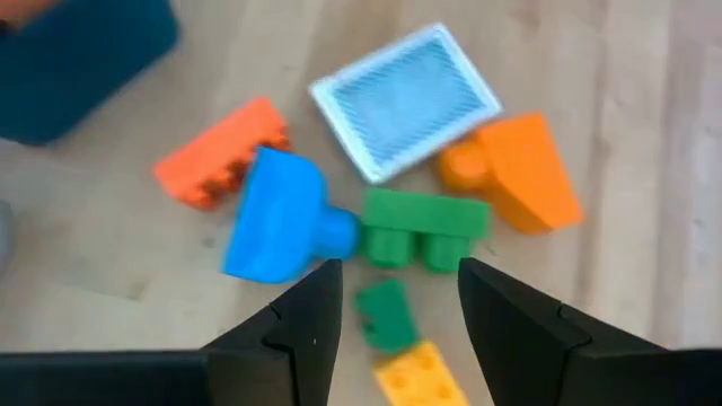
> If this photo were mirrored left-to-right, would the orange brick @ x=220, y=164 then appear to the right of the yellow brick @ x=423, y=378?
yes
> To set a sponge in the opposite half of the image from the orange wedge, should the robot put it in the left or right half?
left
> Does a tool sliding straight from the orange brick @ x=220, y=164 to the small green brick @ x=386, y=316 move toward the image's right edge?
yes
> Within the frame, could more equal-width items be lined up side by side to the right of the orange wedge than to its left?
no
